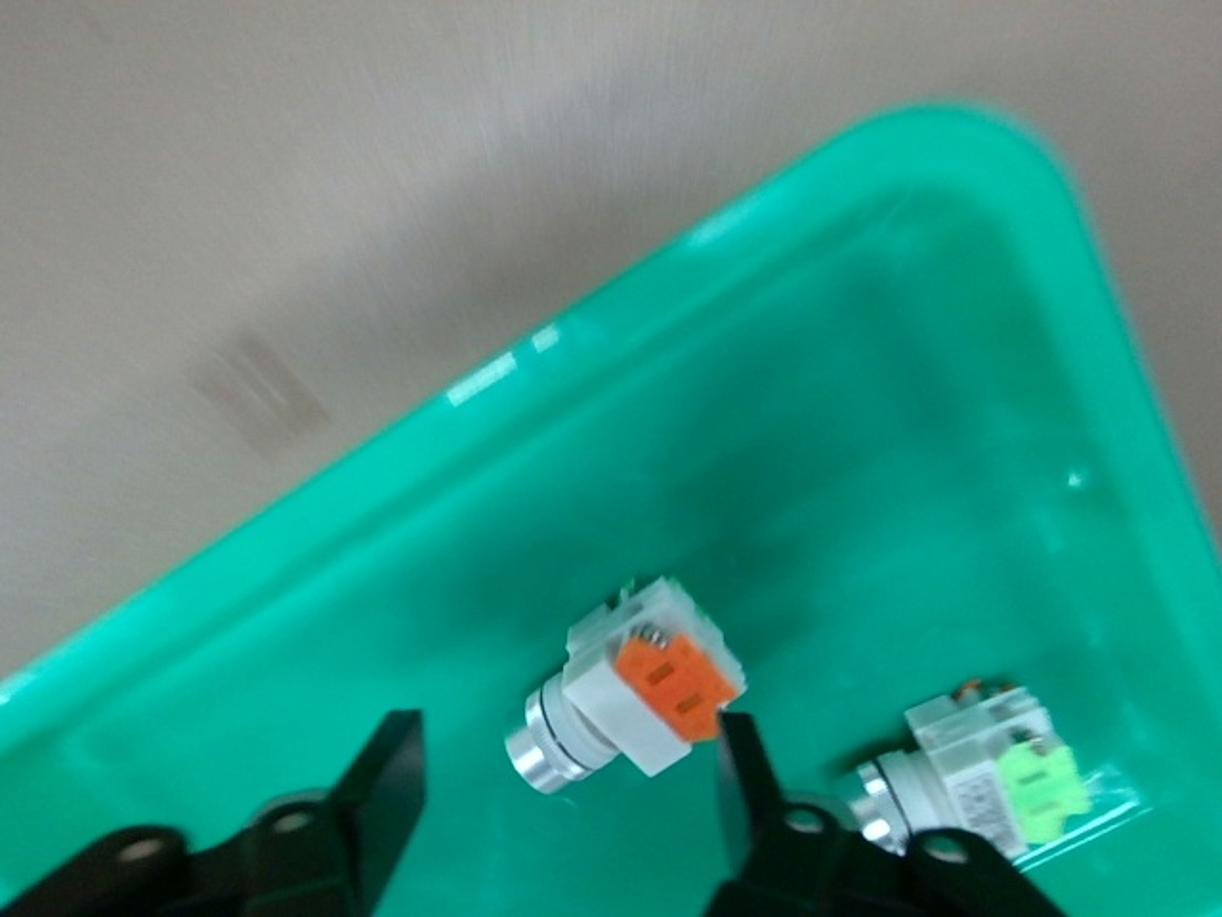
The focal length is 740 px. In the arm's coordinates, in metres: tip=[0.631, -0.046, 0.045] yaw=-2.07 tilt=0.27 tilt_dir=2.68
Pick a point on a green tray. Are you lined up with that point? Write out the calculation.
Green tray: pixel (860, 411)
Spot straight below the gripper: (574, 690)
Gap right in the picture ≈ 0.076 m
Gap up in the picture ≈ 0.060 m
Picture right, in the arm's axes = (cos(yaw), sin(yaw)) = (cos(-2.07), sin(-2.07)) = (-0.479, -0.878)
Picture up, in the arm's axes = (-sin(yaw), cos(yaw)) = (0.878, -0.479)
Move = gap right * picture right + gap up * picture up = 0.076 * (-0.479, -0.878) + 0.060 * (0.878, -0.479) = (0.016, -0.095) m
New position = tip + move = (0.631, -0.046) + (0.016, -0.095) = (0.647, -0.141) m
Length of the move = sqrt(0.016^2 + (-0.095)^2) = 0.096 m
Lined up (within 0.02 m)? 0.096 >= 0.02, so no
